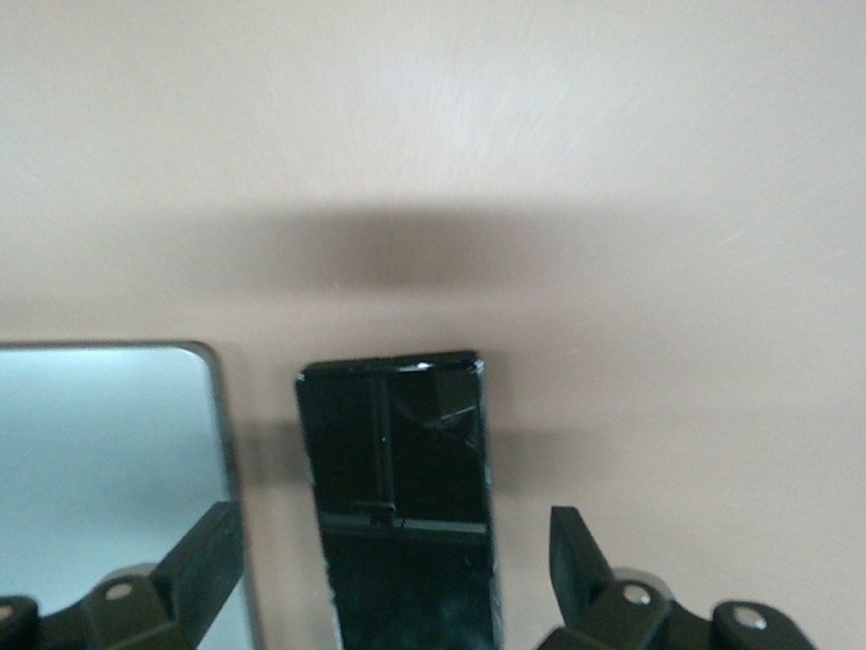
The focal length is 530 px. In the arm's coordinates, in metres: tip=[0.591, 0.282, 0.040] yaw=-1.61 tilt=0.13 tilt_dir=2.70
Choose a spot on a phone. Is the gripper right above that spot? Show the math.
Phone: at (401, 462)
Spot straight below the gripper: (410, 470)
Gap right in the image ~ -0.003 m
Gap up in the image ~ 0.003 m
Image right, in the arm's axes = (cos(yaw), sin(yaw)) = (cos(-1.61), sin(-1.61)) = (-0.039, -0.999)
Image up, in the arm's axes = (-sin(yaw), cos(yaw)) = (0.999, -0.039)
Move = gap right * image right + gap up * image up = -0.003 * (-0.039, -0.999) + 0.003 * (0.999, -0.039) = (0.003, 0.003) m
New position = tip + move = (0.591, 0.282) + (0.003, 0.003) = (0.594, 0.285) m
Length of the move = sqrt(0.003**2 + 0.003**2) = 0.004 m
Lined up (within 0.02 m)? 0.004 < 0.02, so yes
